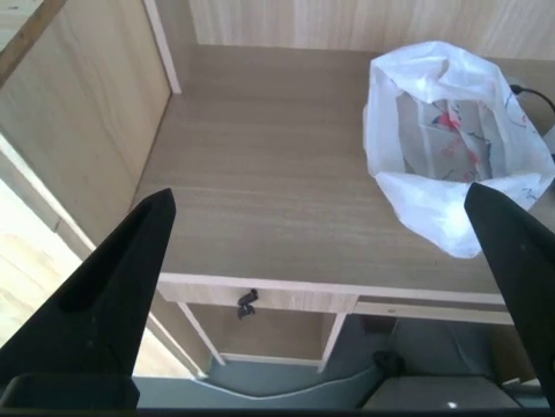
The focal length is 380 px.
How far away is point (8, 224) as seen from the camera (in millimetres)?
375

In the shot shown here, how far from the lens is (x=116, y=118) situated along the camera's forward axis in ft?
1.573

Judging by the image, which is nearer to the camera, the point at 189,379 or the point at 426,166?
the point at 426,166

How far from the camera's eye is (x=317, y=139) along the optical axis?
608 mm

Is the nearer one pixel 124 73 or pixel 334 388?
pixel 124 73

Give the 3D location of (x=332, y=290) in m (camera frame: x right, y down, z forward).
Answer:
(0.067, 0.102, 0.476)

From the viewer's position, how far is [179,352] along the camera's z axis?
81.4cm

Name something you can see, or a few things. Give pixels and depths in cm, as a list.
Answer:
- bag [454,146]: 58.4 cm

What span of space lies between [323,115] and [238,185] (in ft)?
0.648

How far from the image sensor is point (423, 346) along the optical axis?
1109mm

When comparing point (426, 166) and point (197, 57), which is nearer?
point (426, 166)

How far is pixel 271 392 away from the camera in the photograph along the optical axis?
105.4 centimetres

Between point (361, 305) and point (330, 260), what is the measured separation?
12.5cm

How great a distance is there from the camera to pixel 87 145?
1.376 ft

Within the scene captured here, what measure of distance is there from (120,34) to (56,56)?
13.8cm

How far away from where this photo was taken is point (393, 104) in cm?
57.7

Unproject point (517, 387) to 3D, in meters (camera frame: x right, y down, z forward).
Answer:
(0.646, 0.482, 1.021)

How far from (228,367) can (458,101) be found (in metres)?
0.895
